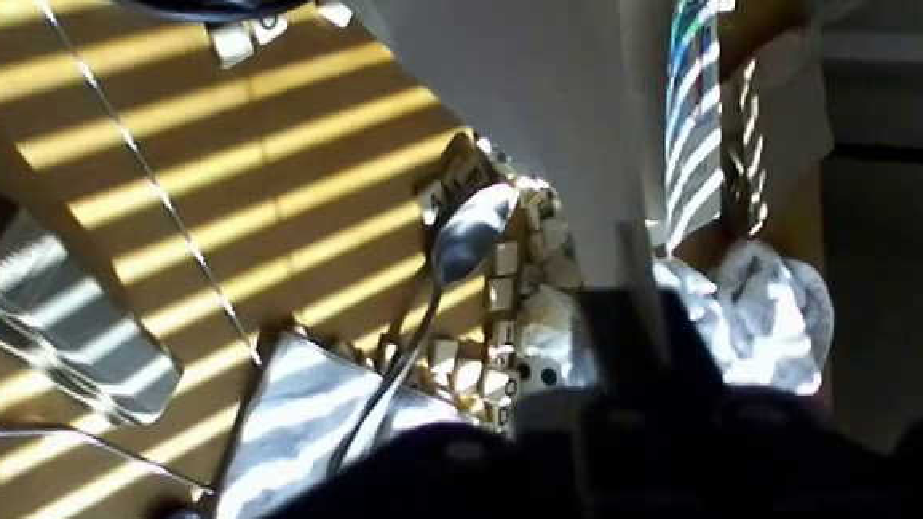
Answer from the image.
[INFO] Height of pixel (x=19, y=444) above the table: 0 inches
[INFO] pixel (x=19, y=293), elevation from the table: 2 inches
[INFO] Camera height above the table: 17 inches
